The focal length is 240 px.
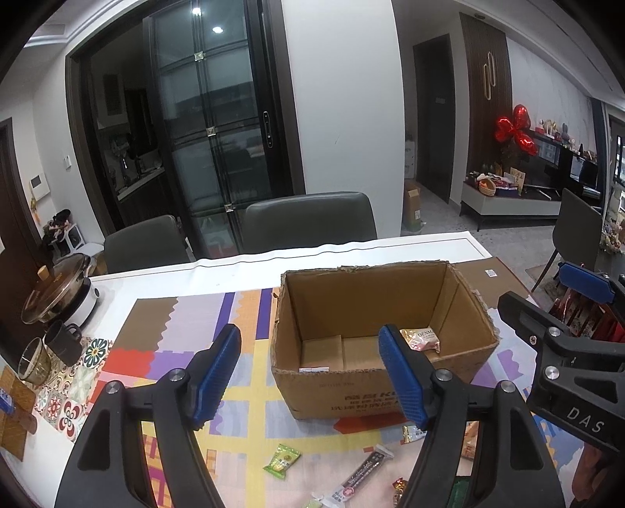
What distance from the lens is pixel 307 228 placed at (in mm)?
669

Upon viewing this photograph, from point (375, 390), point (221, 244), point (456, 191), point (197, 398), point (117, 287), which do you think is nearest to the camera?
point (197, 398)

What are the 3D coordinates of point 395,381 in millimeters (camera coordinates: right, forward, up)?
(36, 89, -49)

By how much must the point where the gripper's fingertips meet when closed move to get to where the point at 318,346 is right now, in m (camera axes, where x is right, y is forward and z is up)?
(0.015, 0.249, -0.097)

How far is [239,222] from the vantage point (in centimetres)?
156.1

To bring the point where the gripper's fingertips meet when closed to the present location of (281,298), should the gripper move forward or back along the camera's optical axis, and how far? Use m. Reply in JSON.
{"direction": "forward", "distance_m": 0.148}

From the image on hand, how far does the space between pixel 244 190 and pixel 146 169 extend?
2.148 metres

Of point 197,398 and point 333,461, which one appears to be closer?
point 197,398

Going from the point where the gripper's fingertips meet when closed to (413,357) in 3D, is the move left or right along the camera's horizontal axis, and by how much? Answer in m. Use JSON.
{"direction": "right", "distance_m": 0.042}

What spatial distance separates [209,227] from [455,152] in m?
2.626

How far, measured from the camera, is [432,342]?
32.3 cm

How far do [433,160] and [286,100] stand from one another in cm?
260.2

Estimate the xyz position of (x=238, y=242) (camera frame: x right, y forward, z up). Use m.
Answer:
(-0.511, 1.668, 0.164)

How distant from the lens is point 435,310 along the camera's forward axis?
34.5cm

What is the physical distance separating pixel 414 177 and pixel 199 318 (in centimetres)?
370.4

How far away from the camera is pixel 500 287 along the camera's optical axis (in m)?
0.429

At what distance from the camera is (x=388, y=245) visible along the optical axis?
24.34 inches

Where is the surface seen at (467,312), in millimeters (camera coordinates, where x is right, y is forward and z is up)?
(199, 251, -59)

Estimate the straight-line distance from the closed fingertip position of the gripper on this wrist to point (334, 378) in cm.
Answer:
9.5

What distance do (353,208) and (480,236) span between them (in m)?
1.989

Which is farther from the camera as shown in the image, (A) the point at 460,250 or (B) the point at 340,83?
(B) the point at 340,83

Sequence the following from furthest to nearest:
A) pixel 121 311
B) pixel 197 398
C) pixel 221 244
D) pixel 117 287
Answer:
pixel 221 244 > pixel 117 287 > pixel 121 311 > pixel 197 398

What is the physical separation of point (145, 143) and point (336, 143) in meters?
2.943

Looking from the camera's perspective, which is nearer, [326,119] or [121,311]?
[121,311]

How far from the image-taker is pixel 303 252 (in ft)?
2.066

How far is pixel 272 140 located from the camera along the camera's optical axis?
1226 mm

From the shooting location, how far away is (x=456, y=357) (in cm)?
18.2
